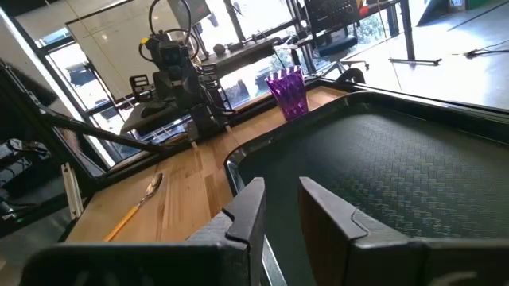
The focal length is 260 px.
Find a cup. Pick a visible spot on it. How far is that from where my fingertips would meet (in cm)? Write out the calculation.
Where the fingertips would meet: pixel (284, 187), depth ~ 10.9 cm
Cup: pixel (285, 80), depth ~ 58.2 cm
Forward = object depth - fingertip depth = 58.2 - 10.9 = 47.3 cm
Right of the fingertips ~ 4.8 cm
Down from the fingertips ~ -16.1 cm
Straight-line distance = sqrt(forward**2 + right**2 + down**2) = sqrt(47.3**2 + 4.8**2 + (-16.1)**2) = 50.2 cm
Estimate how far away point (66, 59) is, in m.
2.90
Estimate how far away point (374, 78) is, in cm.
290.6
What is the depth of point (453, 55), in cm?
261.8
